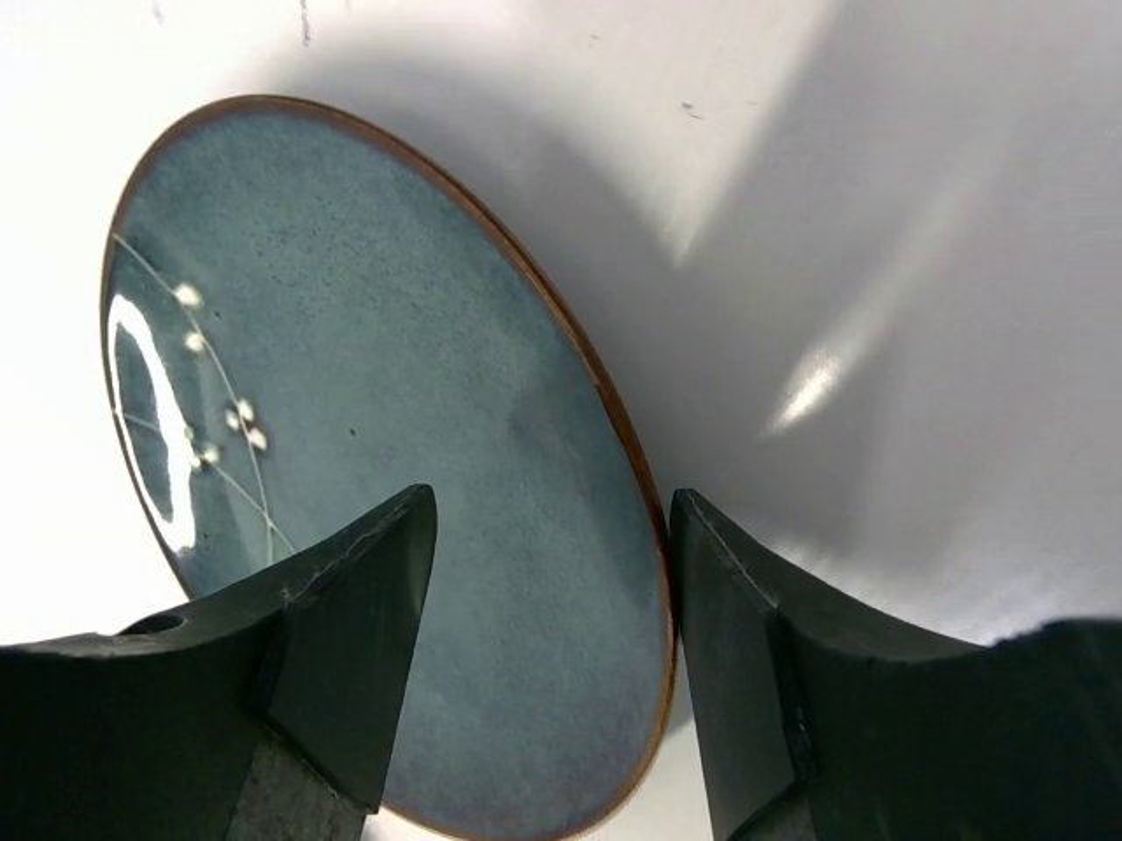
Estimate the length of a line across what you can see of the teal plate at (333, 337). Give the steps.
Actual span ≈ 21.3 cm
Edge pixels: (131, 182), (655, 742)
Span in pixels = √((655 − 131)² + (742 − 182)²) = 767 px
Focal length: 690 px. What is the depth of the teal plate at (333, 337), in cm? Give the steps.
Distance from the camera = focal length × actual span / span in pixels = 690 × 21.3 / 767 = 19.2 cm
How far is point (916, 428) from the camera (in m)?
0.123
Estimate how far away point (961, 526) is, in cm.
12.4
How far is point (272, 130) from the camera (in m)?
0.167
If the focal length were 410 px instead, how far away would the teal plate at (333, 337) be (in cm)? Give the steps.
Distance from the camera = focal length × actual span / span in pixels = 410 × 21.3 / 767 = 11.4 cm
